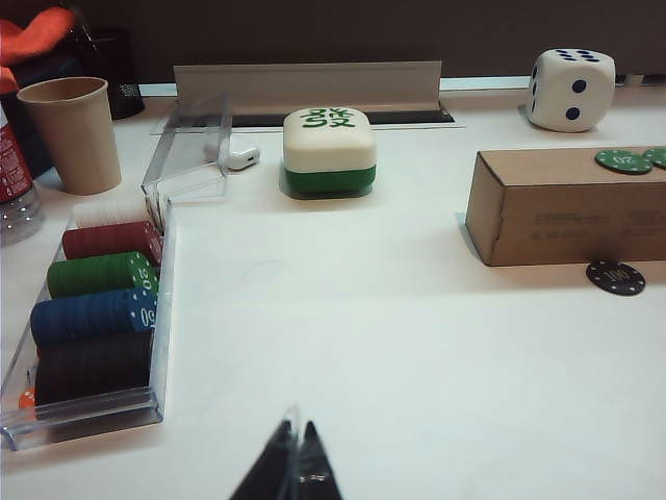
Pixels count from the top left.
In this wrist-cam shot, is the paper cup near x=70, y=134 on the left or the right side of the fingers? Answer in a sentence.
With respect to the fingers, the paper cup near x=70, y=134 is located on the left.

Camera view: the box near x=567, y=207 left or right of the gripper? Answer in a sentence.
The lateral correction needed for the box near x=567, y=207 is to the right.

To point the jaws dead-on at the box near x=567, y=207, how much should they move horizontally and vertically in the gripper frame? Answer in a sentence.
In the gripper's own frame, pointing the fingers straight at the box near x=567, y=207 calls for a shift of 0.17 m to the right and 0.06 m down.

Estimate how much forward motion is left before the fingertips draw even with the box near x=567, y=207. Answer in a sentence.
The fingertips would draw even with the box near x=567, y=207 after a forward move of 0.24 m.

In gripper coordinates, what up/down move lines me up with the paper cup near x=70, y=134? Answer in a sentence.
The TCP, moving up or down in the gripper frame to center on the paper cup near x=70, y=134, needs to go 0.03 m down.

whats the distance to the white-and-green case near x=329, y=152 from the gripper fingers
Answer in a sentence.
The gap between the jaw tips and the white-and-green case near x=329, y=152 is about 0.34 m.

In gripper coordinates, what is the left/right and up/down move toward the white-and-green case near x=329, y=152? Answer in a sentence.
The in-plane displacement from the gripper axis to the white-and-green case near x=329, y=152 amounts to 0.01 m to the left and 0.05 m down.

